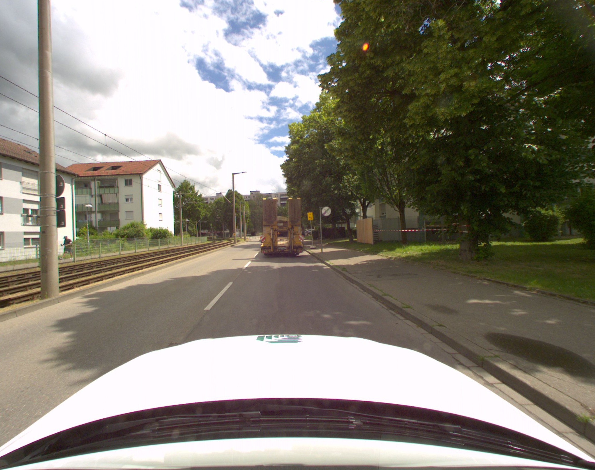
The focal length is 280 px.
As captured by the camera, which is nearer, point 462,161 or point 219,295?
point 219,295

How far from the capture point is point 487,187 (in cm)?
853

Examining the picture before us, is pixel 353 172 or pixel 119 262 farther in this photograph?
pixel 353 172

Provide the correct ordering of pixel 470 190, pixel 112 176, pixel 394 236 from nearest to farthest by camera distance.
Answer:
pixel 470 190, pixel 394 236, pixel 112 176

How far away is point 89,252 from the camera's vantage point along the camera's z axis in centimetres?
1781

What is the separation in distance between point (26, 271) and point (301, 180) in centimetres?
2510

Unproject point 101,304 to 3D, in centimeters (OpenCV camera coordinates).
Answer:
(-436, 152, 582)

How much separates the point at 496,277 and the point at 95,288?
1043 cm

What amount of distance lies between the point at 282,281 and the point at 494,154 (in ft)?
23.5

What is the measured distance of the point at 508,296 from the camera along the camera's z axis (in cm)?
570

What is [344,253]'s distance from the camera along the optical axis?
16737 mm

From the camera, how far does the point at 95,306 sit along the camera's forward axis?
5.68m

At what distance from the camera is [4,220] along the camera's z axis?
802 inches

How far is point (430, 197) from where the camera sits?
874cm

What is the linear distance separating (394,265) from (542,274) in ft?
13.0

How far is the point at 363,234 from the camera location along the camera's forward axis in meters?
22.5

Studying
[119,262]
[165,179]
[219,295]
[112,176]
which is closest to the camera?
[219,295]

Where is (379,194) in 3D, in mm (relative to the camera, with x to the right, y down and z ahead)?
(4997, -2523, 17659)

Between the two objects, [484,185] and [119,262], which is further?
[119,262]

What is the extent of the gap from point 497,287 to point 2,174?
31870 millimetres

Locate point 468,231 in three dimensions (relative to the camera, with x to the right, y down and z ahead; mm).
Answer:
(5769, -117, 9960)

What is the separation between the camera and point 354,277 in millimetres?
8657

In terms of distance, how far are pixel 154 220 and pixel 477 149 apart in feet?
165
